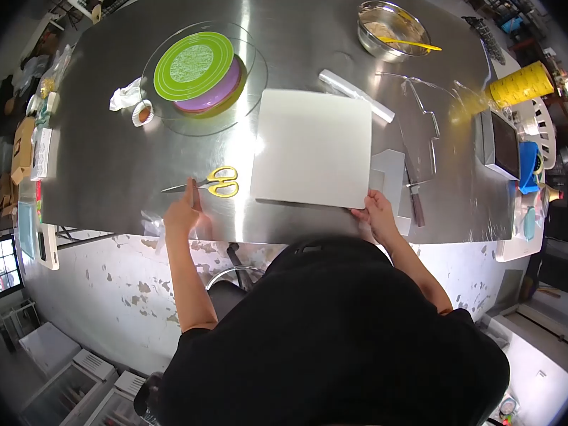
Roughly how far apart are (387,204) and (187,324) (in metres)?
0.456

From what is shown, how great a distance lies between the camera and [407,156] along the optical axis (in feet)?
1.588

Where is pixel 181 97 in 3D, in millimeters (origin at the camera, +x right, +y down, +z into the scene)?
(-220, -249, 383)

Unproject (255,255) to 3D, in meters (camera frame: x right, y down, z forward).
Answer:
(-0.179, 0.263, 1.322)

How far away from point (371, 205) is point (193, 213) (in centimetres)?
36.1

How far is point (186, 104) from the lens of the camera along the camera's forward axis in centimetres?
48.5

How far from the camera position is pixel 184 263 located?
0.358m

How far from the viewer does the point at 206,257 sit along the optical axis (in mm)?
1356

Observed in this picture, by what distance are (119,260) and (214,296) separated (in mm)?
1374

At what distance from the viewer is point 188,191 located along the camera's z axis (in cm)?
44.2

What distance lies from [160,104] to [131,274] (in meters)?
1.566

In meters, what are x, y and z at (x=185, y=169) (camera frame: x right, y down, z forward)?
(-0.239, -0.107, 0.486)

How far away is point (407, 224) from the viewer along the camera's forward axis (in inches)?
19.27

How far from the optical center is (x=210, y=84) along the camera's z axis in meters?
0.383

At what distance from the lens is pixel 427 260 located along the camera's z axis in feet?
4.570

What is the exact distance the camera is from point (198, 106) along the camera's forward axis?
48.8 centimetres

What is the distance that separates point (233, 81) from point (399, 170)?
0.467 metres
